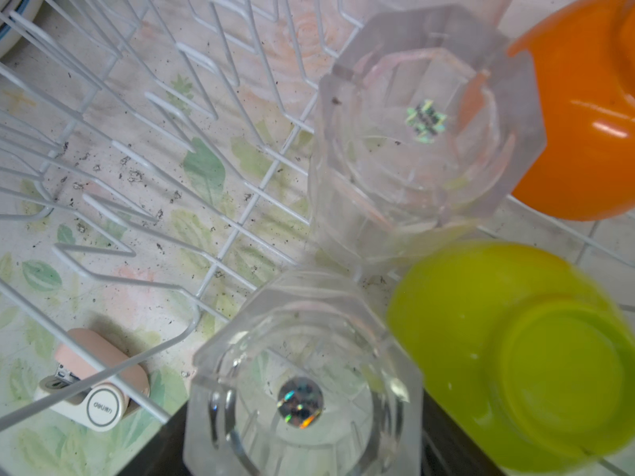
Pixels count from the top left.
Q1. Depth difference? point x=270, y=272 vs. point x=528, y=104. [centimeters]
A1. From the viewpoint, point x=270, y=272 is farther than point x=528, y=104 by approximately 11.2 centimetres.

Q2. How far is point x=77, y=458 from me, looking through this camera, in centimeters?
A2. The camera's distance to point x=77, y=458 comes out to 17.7 centimetres.

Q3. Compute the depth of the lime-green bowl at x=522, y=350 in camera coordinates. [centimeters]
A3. By my estimate, the lime-green bowl at x=522, y=350 is 8.7 centimetres from the camera.

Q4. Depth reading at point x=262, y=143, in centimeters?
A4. The depth of point x=262, y=143 is 20.4 centimetres.

